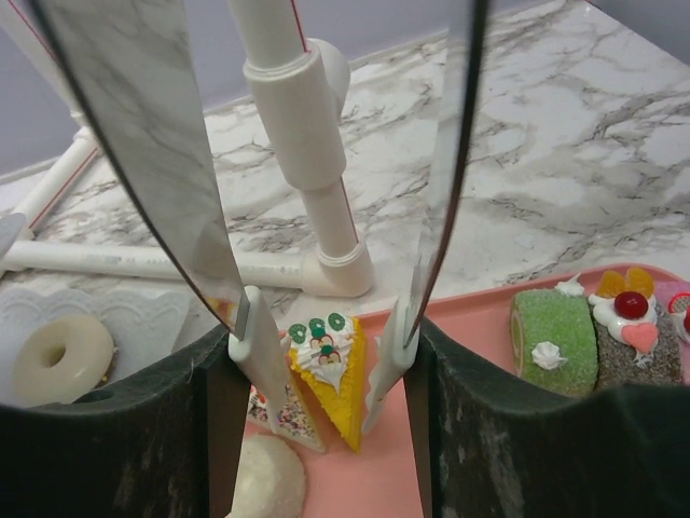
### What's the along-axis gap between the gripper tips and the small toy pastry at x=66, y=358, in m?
0.056 m forward.

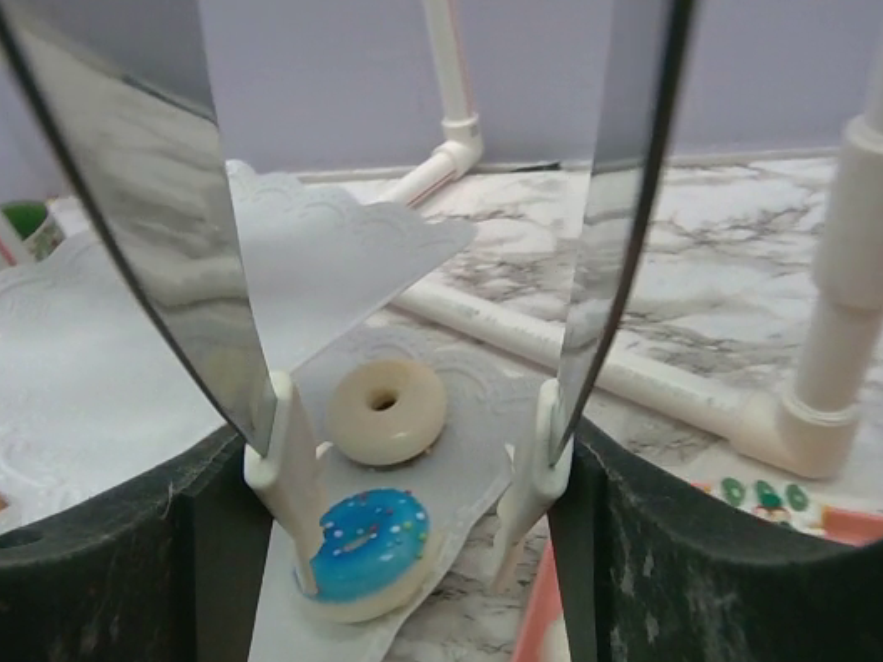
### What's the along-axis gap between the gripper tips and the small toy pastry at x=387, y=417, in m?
0.113 m forward.

